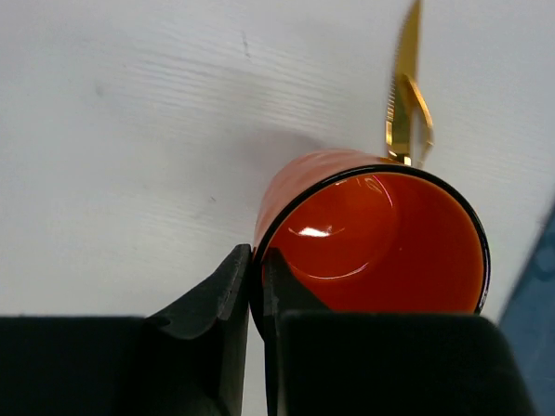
Prompt: How far from the camera would you say the knife seen at (404, 94) is? [centimeters] A rough figure will do.
Response: 27 centimeters.

Prompt: How far from the camera would you say the mug seen at (369, 233) is? [centimeters] A rough figure will do.
Response: 20 centimeters.

Prompt: How far from the camera would you say pixel (237, 290) is? [centimeters] A rough figure will do.
Response: 10 centimeters.

Prompt: How far from the camera would you say pixel (36, 253) is? [centimeters] A rough figure will do.
Response: 28 centimeters.

